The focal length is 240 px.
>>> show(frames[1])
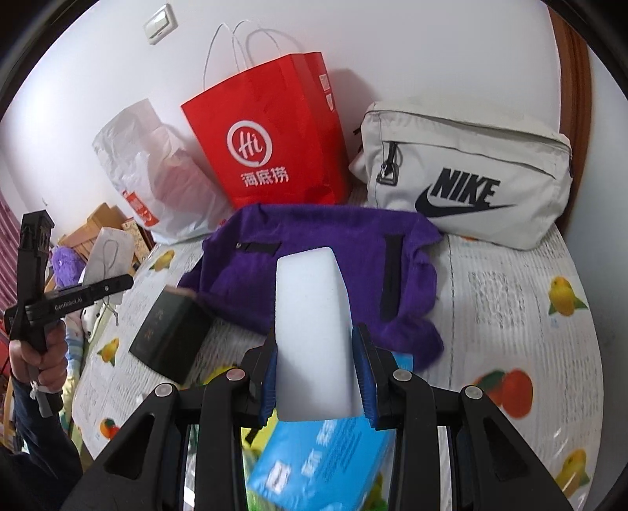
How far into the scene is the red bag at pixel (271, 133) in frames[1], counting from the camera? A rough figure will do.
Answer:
314 millimeters
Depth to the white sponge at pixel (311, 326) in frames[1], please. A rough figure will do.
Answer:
96 millimeters
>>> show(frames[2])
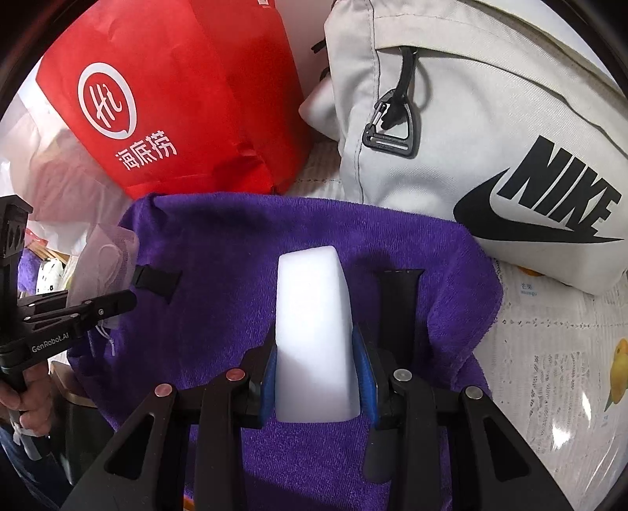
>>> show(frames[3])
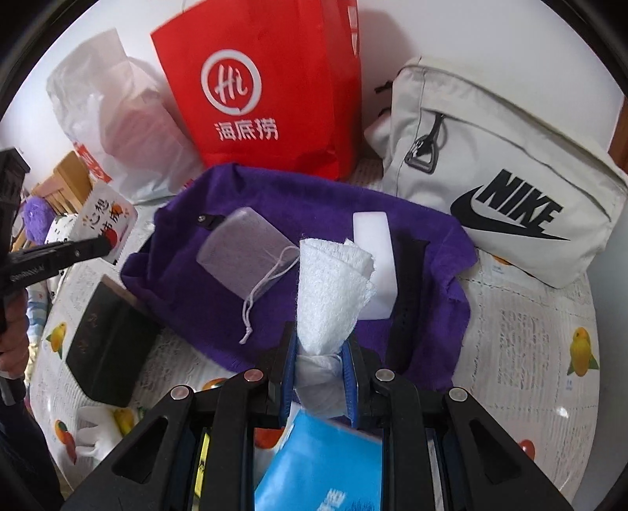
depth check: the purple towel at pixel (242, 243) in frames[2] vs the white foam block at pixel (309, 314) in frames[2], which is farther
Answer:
the purple towel
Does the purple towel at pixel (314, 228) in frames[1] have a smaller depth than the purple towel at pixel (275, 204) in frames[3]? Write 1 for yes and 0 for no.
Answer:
0
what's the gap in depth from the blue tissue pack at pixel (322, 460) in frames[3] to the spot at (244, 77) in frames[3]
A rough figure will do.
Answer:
83 millimeters
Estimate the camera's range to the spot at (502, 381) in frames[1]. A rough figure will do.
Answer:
172 millimeters
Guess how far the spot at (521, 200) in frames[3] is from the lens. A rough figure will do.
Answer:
162 millimeters
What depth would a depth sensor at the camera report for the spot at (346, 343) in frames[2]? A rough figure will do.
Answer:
92 millimeters
